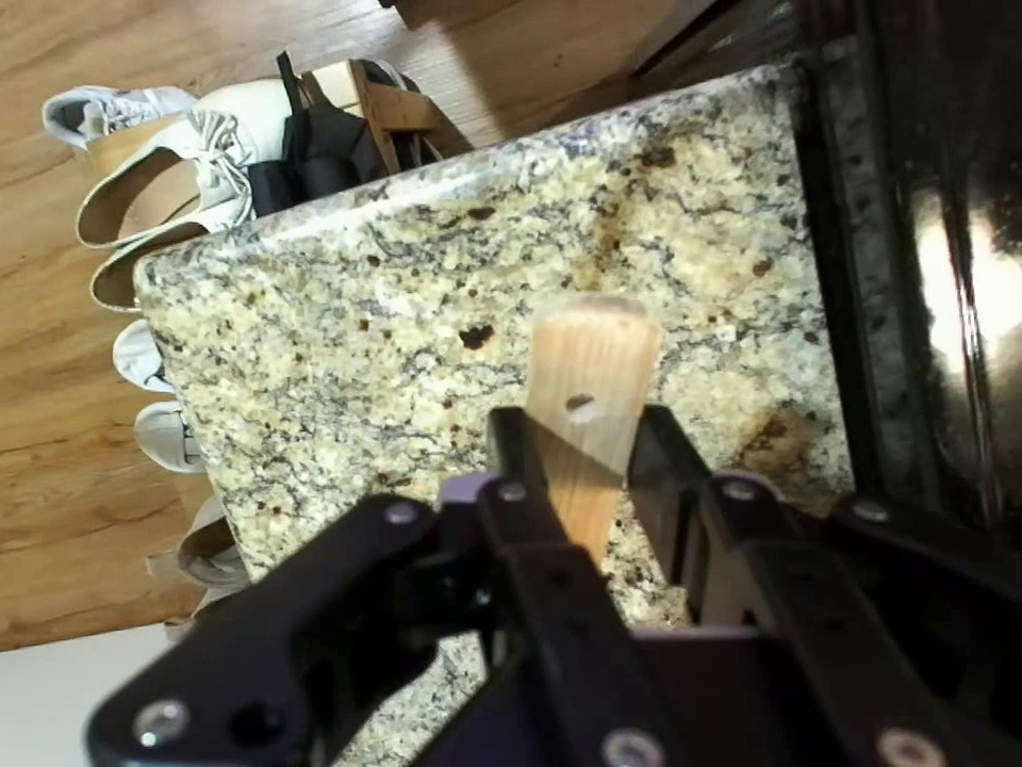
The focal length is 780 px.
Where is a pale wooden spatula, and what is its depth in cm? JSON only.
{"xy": [597, 337], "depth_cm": 15.1}
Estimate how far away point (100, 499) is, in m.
1.374
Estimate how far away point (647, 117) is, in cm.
29.2
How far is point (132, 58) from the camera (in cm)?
115.3
